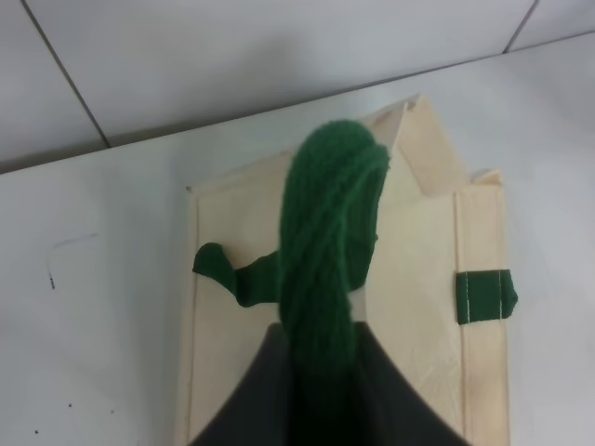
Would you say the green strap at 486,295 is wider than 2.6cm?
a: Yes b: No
a
